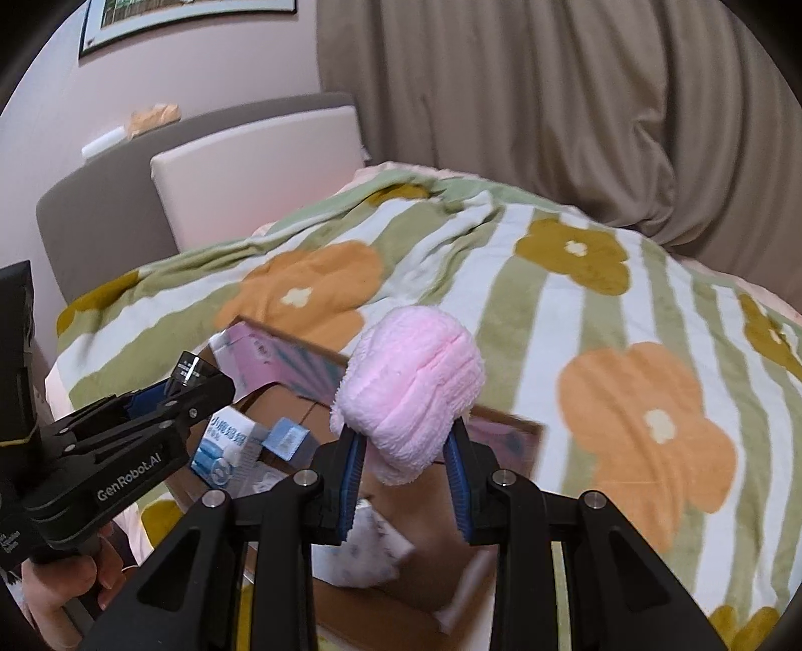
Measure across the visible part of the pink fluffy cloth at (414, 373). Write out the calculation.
Physical size ≈ 5.6 cm
Edges: (368, 440), (453, 318)
Apparent size = √((453 - 368)² + (440 - 318)²) = 149 px
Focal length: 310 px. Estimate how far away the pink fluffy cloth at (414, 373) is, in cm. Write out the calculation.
Distance from the camera = focal length × physical size / apparent size = 310 × 5.6 / 149 = 11.7 cm
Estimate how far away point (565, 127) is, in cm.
57.0
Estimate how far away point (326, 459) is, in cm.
8.8
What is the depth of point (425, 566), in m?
0.199
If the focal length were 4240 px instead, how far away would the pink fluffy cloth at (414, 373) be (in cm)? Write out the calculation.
Distance from the camera = focal length × physical size / apparent size = 4240 × 5.6 / 149 = 159.4 cm
